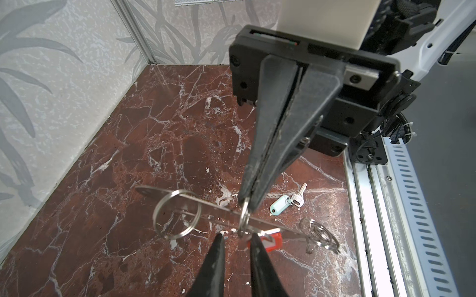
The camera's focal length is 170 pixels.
What is the Euclidean distance from the gripper fingertips to the smooth pale plastic tag at (280,205)?
Options: 27.3 cm | 47.0 cm
Answer:
27.3 cm
you're the gripper. is the loose key at (299,197) less than 20 cm from your fingertips?
Options: Yes | No
Answer:
No
